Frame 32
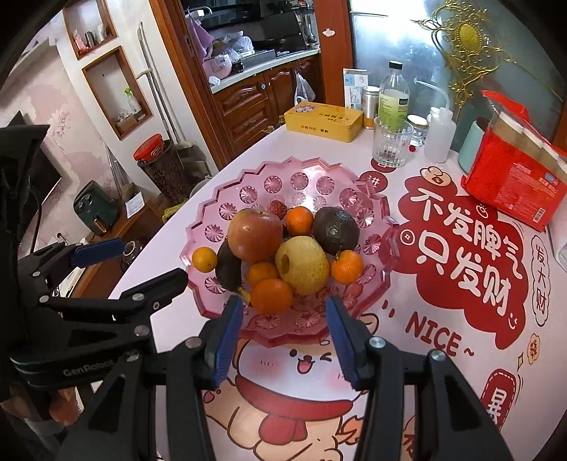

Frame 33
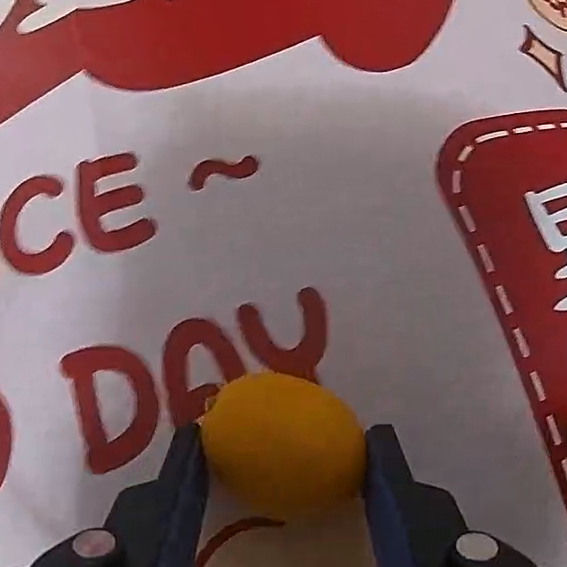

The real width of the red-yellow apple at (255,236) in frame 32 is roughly 6.5 cm.
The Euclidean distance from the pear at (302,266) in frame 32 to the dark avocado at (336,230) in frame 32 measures 6.1 cm.
